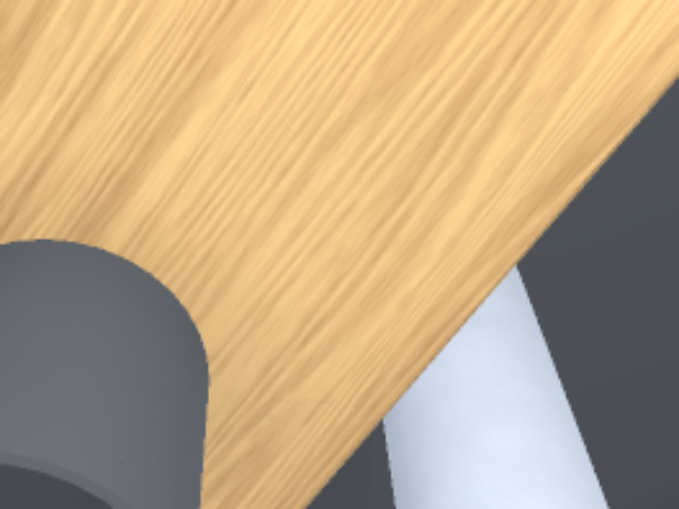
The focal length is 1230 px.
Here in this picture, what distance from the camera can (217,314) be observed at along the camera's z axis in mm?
353

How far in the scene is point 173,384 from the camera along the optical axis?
31.7 cm

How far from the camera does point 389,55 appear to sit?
1.043 ft

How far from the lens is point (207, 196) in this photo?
0.335 meters

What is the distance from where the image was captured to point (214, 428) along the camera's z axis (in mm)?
372
